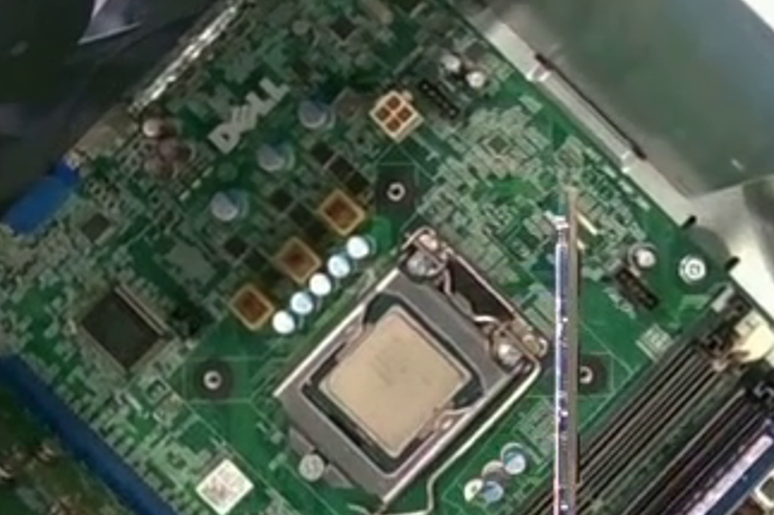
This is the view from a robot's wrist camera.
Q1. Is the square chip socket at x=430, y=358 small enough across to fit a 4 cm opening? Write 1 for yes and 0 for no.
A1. 0

